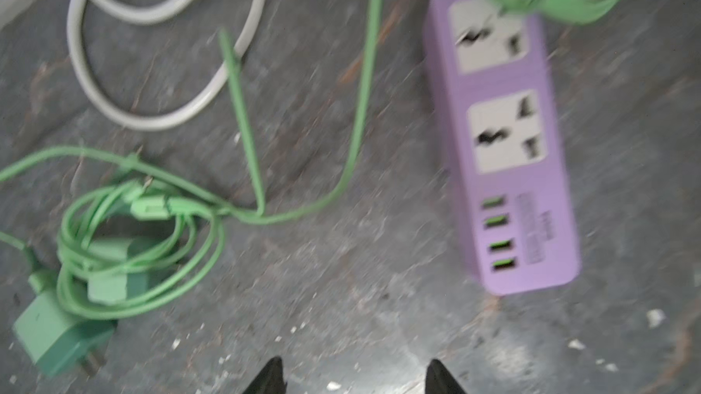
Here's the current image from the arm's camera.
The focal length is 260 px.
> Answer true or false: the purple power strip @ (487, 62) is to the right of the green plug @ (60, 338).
true
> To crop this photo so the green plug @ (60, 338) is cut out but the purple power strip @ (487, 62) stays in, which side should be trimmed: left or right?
left
